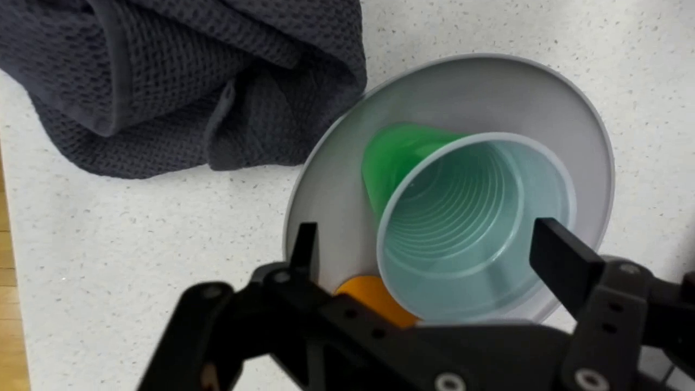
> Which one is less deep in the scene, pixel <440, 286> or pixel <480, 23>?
pixel <440, 286>
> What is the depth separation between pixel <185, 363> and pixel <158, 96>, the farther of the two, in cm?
10.0
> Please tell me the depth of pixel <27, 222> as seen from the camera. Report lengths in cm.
24.8
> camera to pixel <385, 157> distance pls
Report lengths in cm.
21.9
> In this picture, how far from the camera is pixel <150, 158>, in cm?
22.6
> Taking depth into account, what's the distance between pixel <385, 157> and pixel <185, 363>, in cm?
15.8
